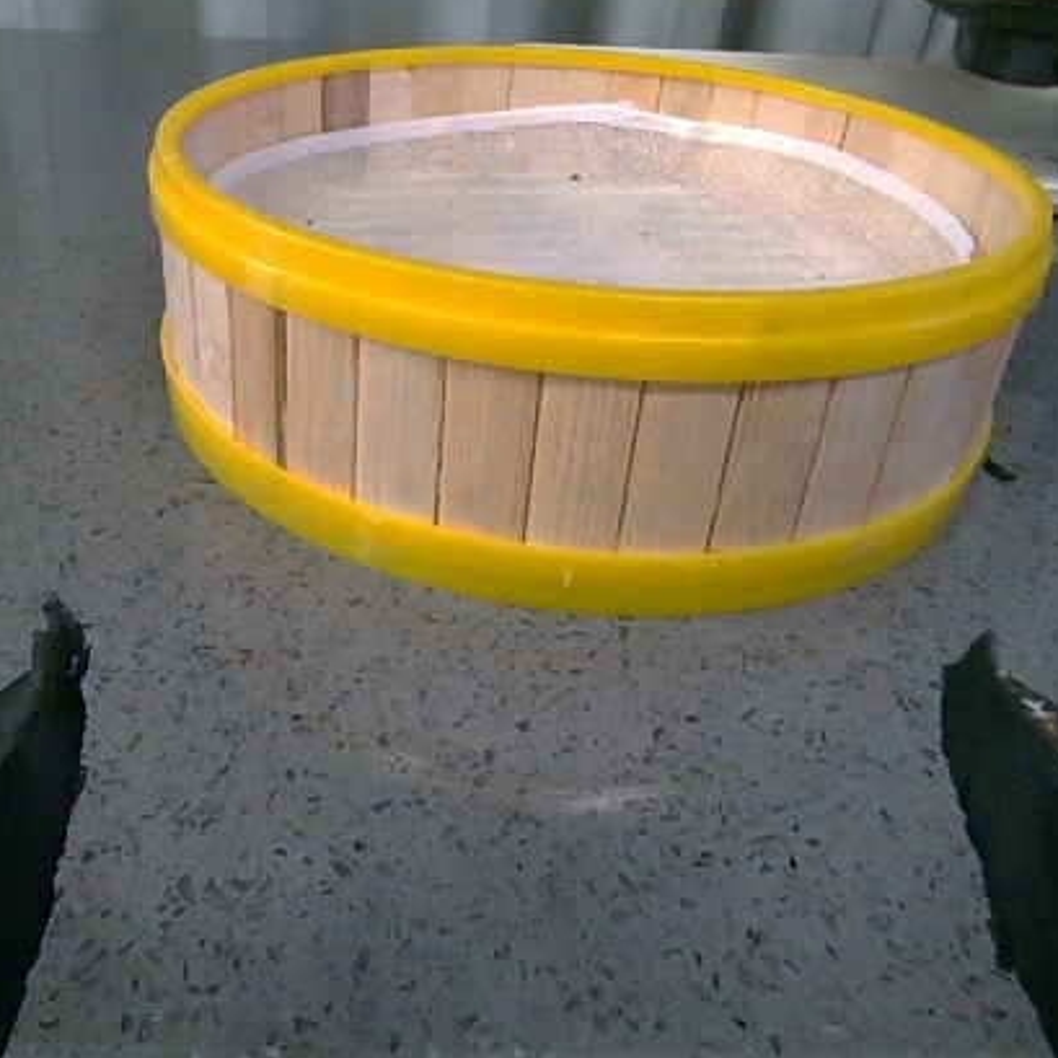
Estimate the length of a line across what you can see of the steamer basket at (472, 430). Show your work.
Physical span ≈ 17.6 cm
Opposite edges: (167, 278), (996, 382)
Span in the image = √((996 − 167)² + (382 − 278)²) = 835 px
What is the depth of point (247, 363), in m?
0.210
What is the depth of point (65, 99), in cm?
54.5
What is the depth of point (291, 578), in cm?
21.0
